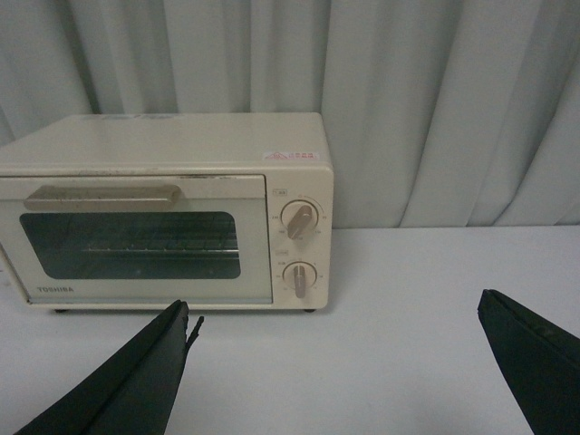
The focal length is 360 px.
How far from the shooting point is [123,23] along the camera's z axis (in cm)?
43.1

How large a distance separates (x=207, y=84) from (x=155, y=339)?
1.485 ft

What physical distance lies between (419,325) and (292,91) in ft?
1.127

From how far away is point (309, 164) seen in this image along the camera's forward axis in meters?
0.332

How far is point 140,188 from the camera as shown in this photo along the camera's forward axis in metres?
0.331

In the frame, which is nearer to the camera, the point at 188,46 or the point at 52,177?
the point at 52,177

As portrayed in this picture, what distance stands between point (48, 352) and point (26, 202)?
18.5 cm

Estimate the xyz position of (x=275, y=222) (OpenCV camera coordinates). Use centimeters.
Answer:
(-1.4, 0.1, 35.7)

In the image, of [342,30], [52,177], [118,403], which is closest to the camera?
[118,403]

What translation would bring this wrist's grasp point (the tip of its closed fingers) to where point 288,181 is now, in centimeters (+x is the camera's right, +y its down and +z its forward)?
(-1.0, -6.0, 23.3)

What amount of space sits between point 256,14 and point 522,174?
1.524 ft

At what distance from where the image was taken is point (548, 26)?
44.5 centimetres

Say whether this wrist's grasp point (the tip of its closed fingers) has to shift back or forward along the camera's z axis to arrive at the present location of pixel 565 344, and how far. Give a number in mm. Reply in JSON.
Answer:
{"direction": "back", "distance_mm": 26}

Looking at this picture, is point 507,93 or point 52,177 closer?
point 52,177

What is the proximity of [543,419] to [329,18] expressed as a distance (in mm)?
471

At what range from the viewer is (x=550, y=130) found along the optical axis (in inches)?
19.97

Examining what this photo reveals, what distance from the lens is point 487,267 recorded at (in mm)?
531

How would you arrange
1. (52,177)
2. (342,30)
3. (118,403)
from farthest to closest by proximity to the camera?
(342,30), (52,177), (118,403)

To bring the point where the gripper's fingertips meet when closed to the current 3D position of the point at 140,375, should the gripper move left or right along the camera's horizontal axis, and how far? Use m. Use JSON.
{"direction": "left", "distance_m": 0.039}

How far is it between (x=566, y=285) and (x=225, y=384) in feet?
1.566

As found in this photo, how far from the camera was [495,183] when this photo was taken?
0.574 metres

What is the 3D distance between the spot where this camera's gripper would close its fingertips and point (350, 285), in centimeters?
40.9

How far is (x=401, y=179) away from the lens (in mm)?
569

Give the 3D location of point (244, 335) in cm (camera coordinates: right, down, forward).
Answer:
(-5.4, 13.2, 41.8)

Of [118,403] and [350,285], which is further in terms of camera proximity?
[350,285]

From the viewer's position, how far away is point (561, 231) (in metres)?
0.617

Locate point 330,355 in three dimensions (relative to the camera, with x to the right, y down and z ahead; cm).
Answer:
(4.4, 14.7, 39.5)
